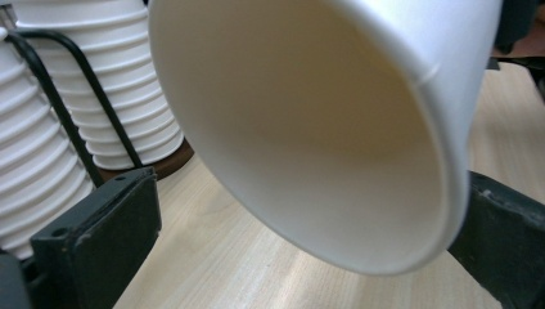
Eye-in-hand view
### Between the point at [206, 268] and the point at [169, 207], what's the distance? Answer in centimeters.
approx 6.7 cm

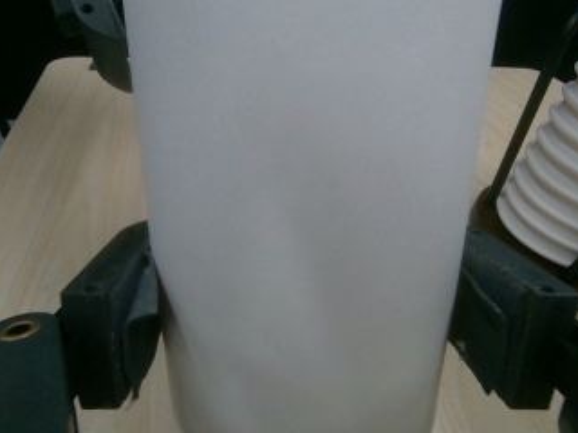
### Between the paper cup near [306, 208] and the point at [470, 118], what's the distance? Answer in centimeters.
approx 3.0 cm

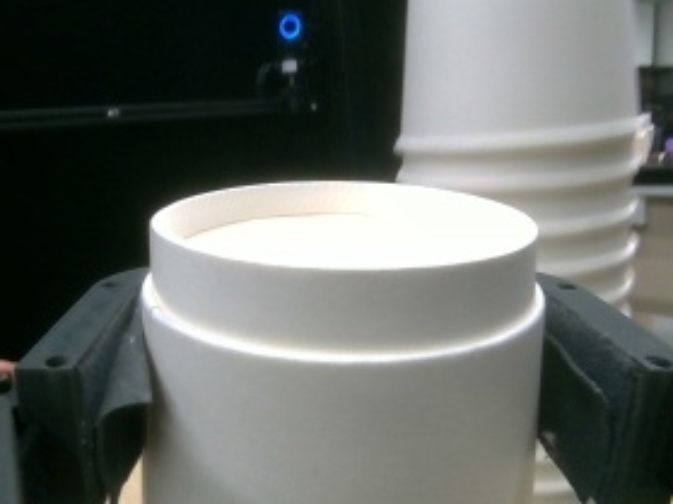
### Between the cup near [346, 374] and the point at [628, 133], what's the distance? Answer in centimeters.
approx 16.7 cm

